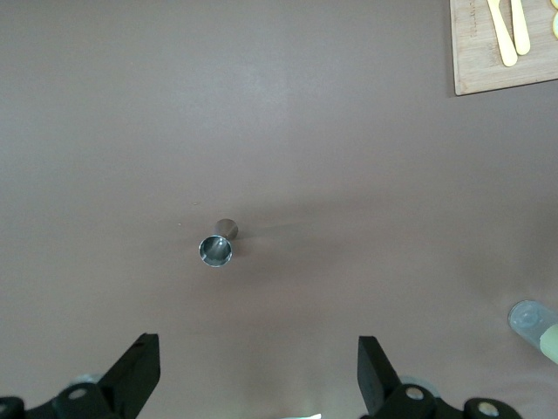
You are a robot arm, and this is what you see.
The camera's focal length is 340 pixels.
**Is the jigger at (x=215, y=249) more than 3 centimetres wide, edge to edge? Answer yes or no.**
yes

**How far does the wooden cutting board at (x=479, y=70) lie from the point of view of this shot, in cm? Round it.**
54 centimetres

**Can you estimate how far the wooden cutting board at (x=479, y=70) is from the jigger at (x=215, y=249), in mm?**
511 millimetres

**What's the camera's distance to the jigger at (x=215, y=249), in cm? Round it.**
52 centimetres

